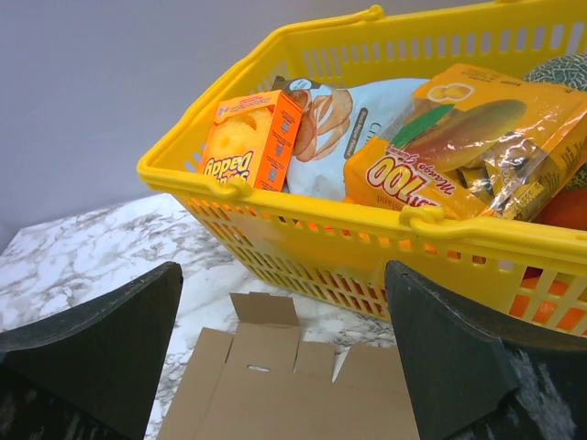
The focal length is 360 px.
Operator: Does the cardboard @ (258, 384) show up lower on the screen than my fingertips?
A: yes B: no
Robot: A
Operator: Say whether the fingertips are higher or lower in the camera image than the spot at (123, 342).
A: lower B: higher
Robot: B
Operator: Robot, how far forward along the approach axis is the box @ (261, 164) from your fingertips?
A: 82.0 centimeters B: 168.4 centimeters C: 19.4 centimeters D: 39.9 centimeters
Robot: C
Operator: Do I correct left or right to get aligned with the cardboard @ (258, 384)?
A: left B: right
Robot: A
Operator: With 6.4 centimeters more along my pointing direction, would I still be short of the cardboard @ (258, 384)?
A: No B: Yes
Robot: A
